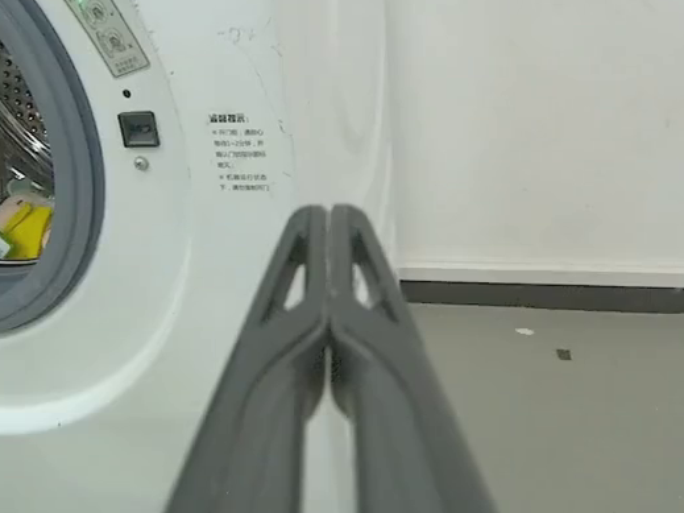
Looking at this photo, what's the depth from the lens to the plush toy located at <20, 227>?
0.630 m
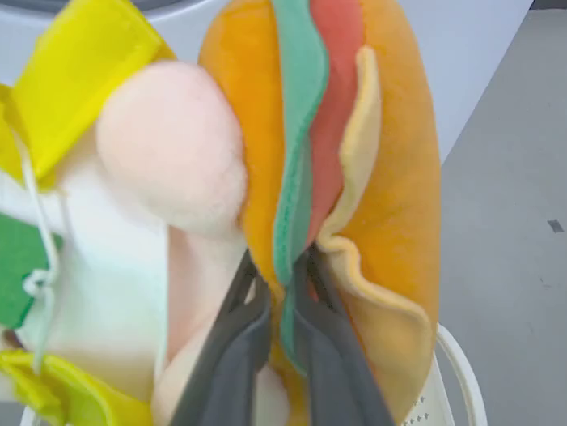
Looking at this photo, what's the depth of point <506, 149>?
0.647 m
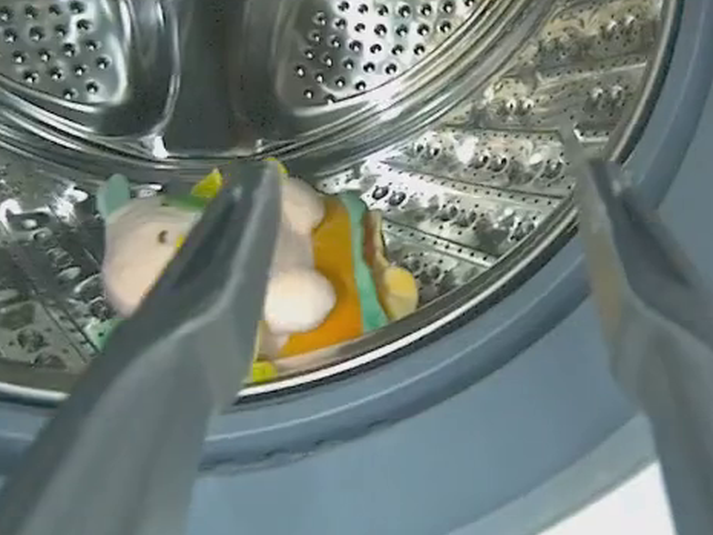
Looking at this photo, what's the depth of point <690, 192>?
0.225 m
